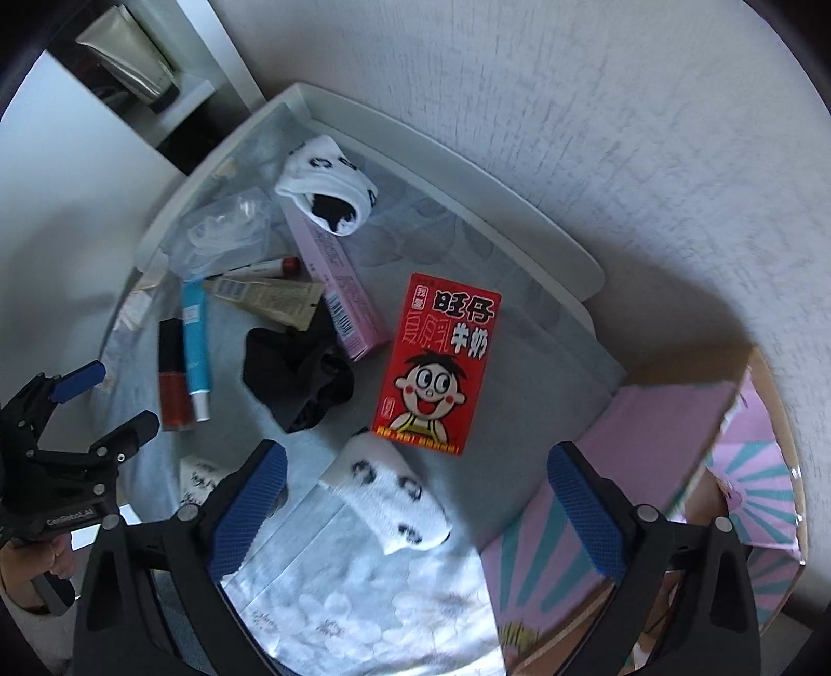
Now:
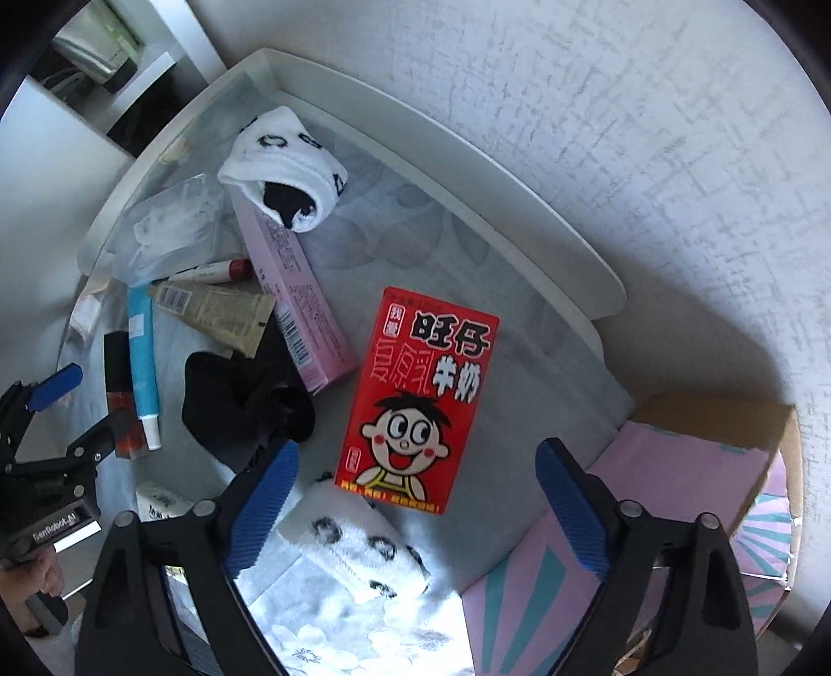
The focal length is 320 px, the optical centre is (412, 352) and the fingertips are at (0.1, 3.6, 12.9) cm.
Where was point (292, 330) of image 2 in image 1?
[338, 309]
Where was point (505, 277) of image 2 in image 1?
[507, 268]
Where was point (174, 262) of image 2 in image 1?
[228, 261]
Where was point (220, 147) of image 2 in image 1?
[266, 166]
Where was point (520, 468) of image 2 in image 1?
[528, 427]
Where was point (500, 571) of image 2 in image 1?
[514, 529]
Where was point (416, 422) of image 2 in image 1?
[438, 374]
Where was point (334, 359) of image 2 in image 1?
[372, 332]
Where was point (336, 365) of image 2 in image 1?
[373, 336]
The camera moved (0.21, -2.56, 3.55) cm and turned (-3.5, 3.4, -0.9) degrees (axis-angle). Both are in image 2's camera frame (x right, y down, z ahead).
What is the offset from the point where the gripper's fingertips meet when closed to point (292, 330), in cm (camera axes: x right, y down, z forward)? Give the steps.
Match in image 1: (338, 309)
Lens distortion: small
With the camera's turn undone = (338, 309) rotated by (3.5, -3.4, 0.9) degrees = (318, 287)
Parallax in y = 287 - 330 = -43 px
Pixels from centre = 287 - 352 = -65 px
Depth = (focal length * move down - pixels from centre * move ahead) / parallax = (320 * (-2.56) - (-65) * 3.55) / (-43) = (-819.2 - (-230.75)) / (-43) = -588.45 / (-43) = 13.7 cm
Right of the camera ≈ -5.4 cm
Down from the camera ≈ -1.0 cm
From the fingertips = (right, down, depth) - fingertips = (-5.4, -1.0, 13.7) - (0.1, 3.6, 12.9) = (-5.5, -4.6, 0.8) cm
Is that point where the fingertips would close? no
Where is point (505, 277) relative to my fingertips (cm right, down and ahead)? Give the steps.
Match in image 1: (507, 268)
Lens distortion: too large to triangulate
Estimated depth ≈ 15.7 cm
Right of the camera ≈ 4.8 cm
Down from the camera ≈ -3.9 cm
From the fingertips = (right, down, depth) - fingertips = (4.8, -3.9, 15.7) - (0.1, 3.6, 12.9) = (4.7, -7.5, 2.8) cm
Is that point where the fingertips would close? no
